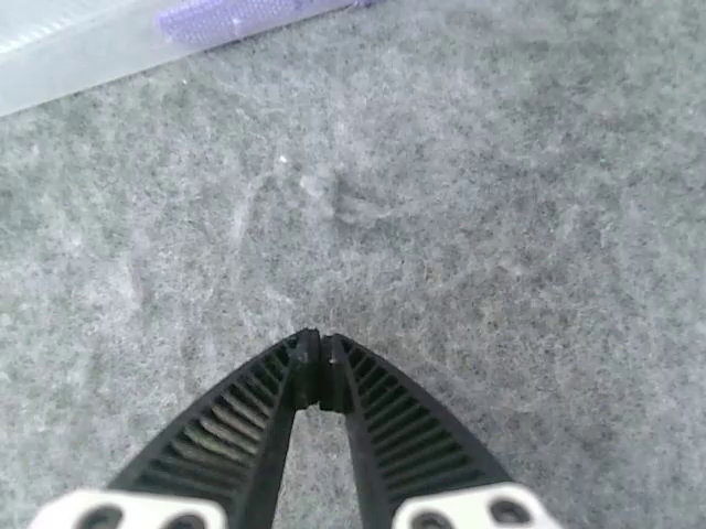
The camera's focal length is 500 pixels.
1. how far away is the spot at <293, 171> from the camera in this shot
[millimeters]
About 183mm
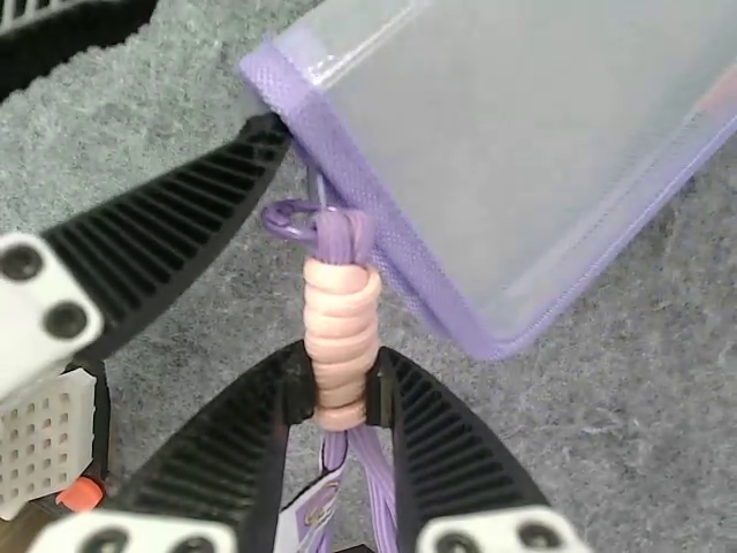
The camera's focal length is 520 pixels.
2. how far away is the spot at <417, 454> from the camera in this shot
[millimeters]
About 95mm
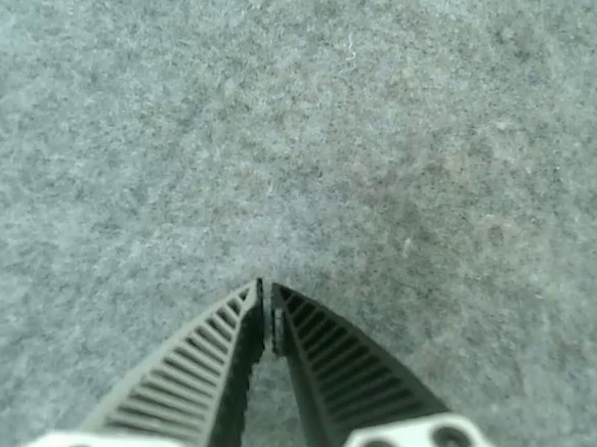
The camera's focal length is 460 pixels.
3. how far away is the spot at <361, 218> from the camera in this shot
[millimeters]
About 164mm
